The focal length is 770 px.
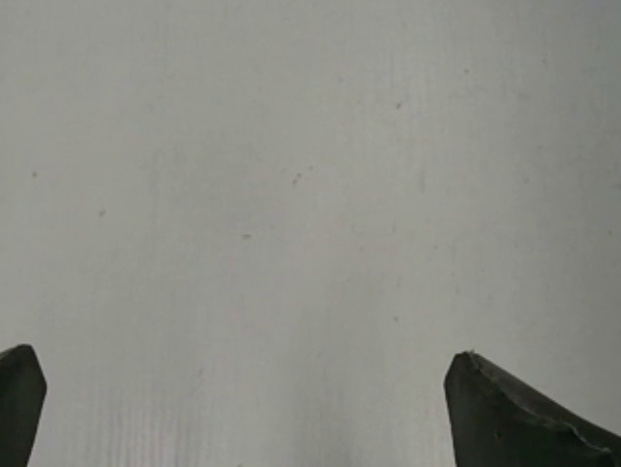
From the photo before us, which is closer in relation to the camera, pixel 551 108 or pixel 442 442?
pixel 442 442

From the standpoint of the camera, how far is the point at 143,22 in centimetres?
36.7

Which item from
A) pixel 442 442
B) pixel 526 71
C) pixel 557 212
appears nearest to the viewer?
pixel 442 442

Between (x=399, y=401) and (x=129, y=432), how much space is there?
0.11 m

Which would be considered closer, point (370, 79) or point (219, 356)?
point (219, 356)

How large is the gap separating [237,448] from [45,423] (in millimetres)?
80

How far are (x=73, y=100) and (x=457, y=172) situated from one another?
17.8 centimetres

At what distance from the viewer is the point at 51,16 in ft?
1.22

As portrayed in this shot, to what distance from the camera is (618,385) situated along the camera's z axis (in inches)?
11.91

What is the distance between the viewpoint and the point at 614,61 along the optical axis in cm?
35.0

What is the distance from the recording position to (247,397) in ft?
1.00

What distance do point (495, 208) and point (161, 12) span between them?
0.18 metres

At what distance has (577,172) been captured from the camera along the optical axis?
1.092 feet

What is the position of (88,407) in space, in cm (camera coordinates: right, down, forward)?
(-9.1, 7.2, 30.7)

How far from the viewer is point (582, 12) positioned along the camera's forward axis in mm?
359

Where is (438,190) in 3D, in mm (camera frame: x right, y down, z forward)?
(54, -18, 333)

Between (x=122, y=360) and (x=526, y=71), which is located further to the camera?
(x=526, y=71)

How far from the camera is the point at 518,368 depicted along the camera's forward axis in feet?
1.00

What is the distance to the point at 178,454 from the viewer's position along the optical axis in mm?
300

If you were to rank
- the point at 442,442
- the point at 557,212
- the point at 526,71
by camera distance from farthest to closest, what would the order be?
the point at 526,71 → the point at 557,212 → the point at 442,442

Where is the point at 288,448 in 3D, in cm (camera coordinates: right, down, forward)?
(-0.9, 8.5, 29.9)

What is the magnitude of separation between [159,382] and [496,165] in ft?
0.56

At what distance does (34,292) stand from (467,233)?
0.19 m
